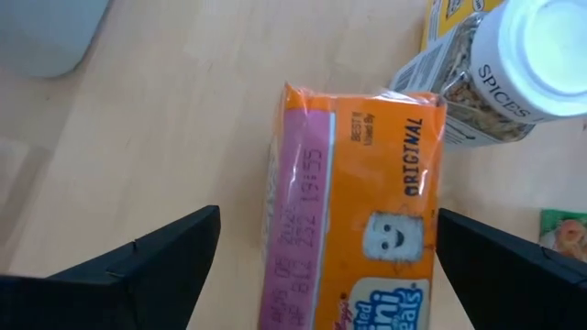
How far should I advance the hand so its fingertips are level with the yellow box at pixel <438, 14>?
Roughly 4.1in.
From where this photo was taken, how far away is the white-capped seasoning jar?
It's about 3.5in away.
Compute the distance between the fingertips and the orange cereal box at pixel <349, 228>.
The gap is 1.9in.
For alignment with the white-capped seasoning jar, is a left correction of the hand required? (Y/N)
N
Across and up/down, how far is the yellow box at pixel <438, 14> from where the TCP is pointing?
Correction is 3.0in right and 3.2in up.
